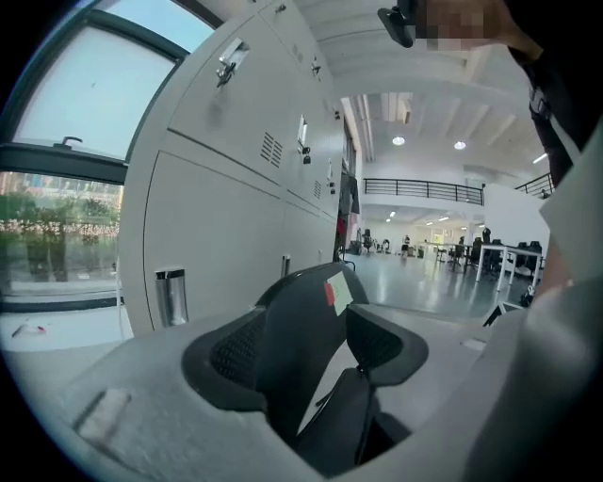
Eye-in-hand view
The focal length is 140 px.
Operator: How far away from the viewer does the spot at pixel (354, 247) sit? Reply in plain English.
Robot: It's roughly 4.98 m from the lens.
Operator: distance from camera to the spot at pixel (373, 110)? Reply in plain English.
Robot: It's about 3.84 m away.
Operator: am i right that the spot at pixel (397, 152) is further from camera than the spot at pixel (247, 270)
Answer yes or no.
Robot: Yes.
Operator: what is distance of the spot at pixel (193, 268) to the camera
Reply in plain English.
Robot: The camera is 0.17 m from the spot at pixel (193, 268).
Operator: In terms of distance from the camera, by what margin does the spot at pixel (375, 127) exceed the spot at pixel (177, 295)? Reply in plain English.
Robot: The spot at pixel (375, 127) is 4.62 m farther back.
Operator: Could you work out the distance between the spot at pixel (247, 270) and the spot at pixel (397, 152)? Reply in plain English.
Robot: Roughly 7.91 m in a straight line.
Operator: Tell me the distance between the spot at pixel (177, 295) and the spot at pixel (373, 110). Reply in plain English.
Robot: About 6.52 m, straight-line.
